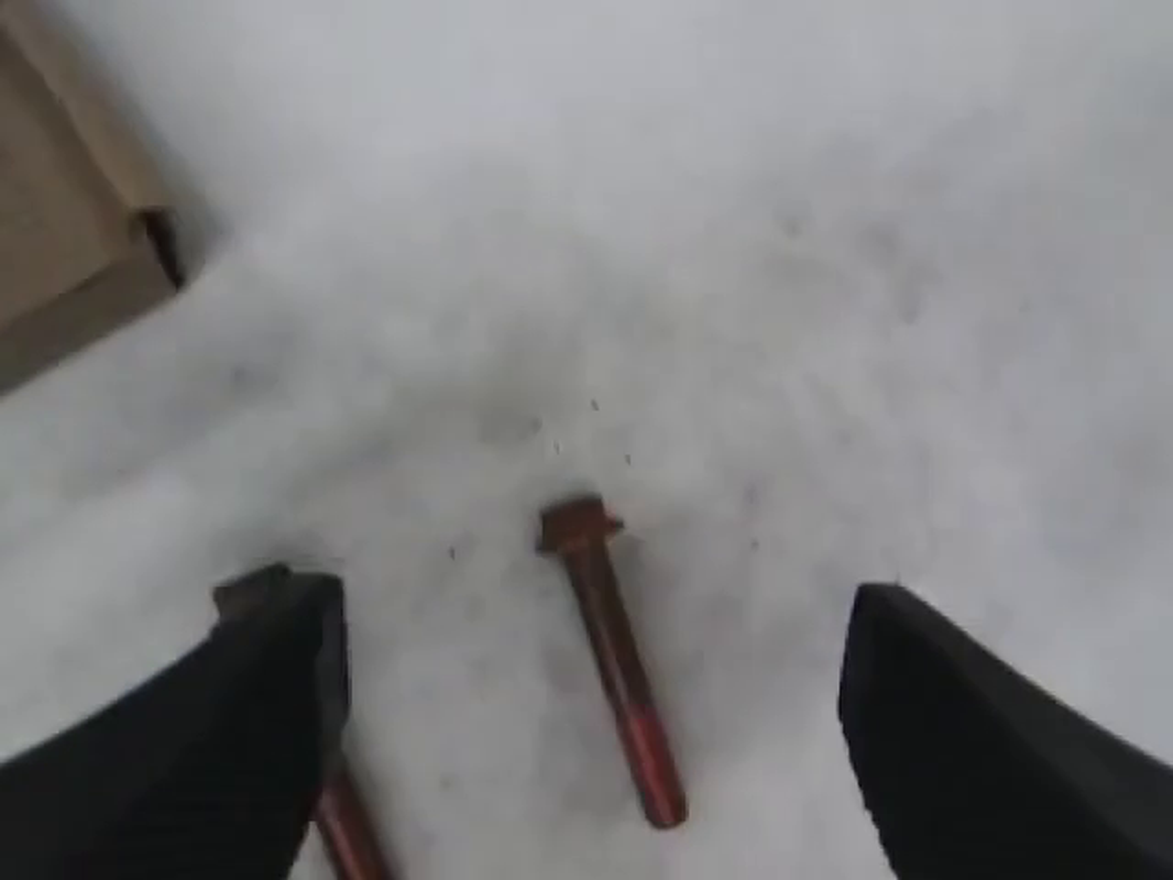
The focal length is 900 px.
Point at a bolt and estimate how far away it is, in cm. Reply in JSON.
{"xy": [614, 671], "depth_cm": 19.9}
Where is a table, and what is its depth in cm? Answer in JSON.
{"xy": [825, 220], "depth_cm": 24.2}
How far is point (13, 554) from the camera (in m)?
0.19
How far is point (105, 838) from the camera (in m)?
0.06
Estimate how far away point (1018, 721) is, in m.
0.08
